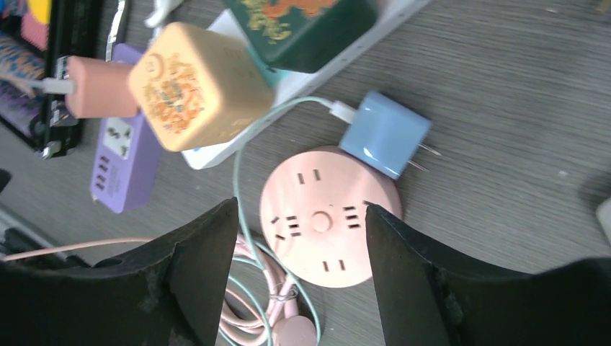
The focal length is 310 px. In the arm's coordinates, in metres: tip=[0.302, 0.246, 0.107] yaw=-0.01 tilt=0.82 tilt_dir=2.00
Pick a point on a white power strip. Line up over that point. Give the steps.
White power strip: at (293, 84)
Spot straight below the gripper: (343, 185)
Gap right in the image ≈ -0.035 m
Gap up in the image ≈ 0.066 m
Image right, in the arm's axes = (cos(yaw), sin(yaw)) = (cos(-0.01), sin(-0.01)) = (1.000, -0.010)
Image up, in the arm's axes = (-sin(yaw), cos(yaw)) = (0.010, 1.000)
Move = gap right × image right + gap up × image up = -0.035 × (1.000, -0.010) + 0.066 × (0.010, 1.000) = (-0.034, 0.066) m
New position = tip + move = (0.302, 0.246) + (-0.034, 0.066) = (0.268, 0.312) m
Distance to move = √((-0.034)² + 0.066²) = 0.074 m
Lined up before the move (within 0.02 m)? 0.074 ≥ 0.02, so no
